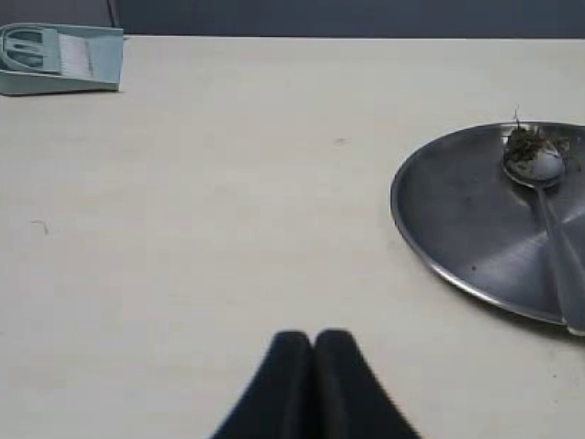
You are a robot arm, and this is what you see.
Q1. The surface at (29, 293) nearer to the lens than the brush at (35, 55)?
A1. yes

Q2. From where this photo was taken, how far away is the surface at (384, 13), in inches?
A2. Close to 36 inches.

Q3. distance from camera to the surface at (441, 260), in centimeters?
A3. Looks like 39 centimeters.

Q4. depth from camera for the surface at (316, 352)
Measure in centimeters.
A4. The depth is 11 centimeters.

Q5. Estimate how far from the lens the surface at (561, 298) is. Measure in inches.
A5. Looks like 14 inches.

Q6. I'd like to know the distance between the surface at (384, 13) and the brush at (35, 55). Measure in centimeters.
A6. Roughly 48 centimeters.

